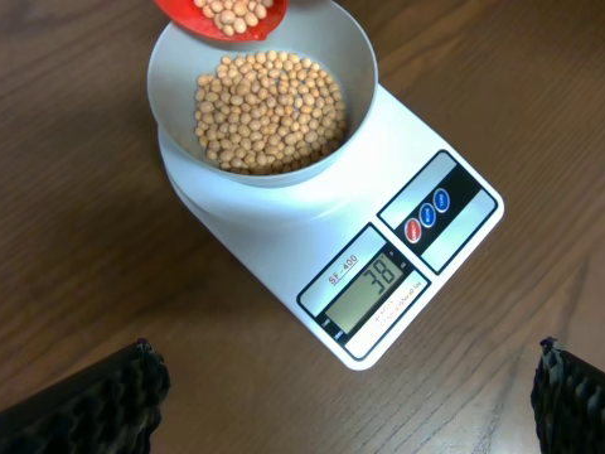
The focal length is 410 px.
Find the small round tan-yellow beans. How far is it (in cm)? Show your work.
Position in the image: (267, 112)
Edges: (194, 112), (345, 112)
Size in pixels = 345 - 194 = 151 px
Physical size ~ 9.1 cm
Distance from the camera = focal length * physical size / size in pixels = 410 * 9.1 / 151 = 24.7 cm
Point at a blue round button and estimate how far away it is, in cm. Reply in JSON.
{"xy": [427, 217], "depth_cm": 26.9}
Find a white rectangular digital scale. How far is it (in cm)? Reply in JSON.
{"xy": [324, 233], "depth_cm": 25.5}
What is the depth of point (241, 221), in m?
0.238
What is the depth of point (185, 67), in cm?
23.3
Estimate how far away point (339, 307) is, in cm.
24.8
